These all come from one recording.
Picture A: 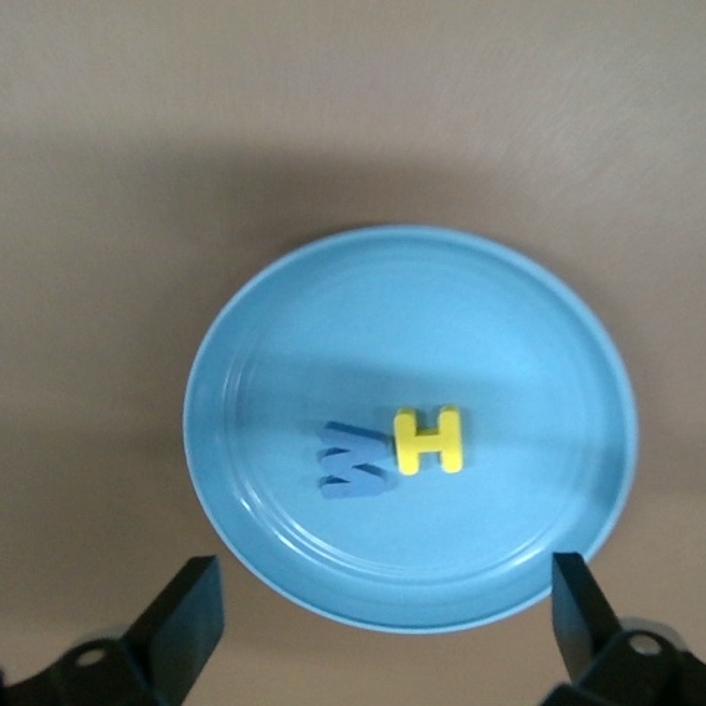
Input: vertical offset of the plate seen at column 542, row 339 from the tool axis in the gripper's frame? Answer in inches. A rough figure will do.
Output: up: 2
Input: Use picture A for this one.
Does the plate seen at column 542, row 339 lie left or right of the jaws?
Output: right
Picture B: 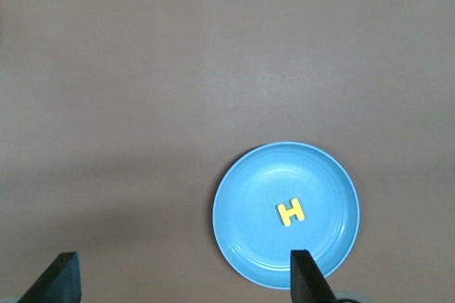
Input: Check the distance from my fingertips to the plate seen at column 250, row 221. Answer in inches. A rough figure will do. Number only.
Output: 13
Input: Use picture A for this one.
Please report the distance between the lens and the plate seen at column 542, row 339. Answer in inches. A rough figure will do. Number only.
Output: 10
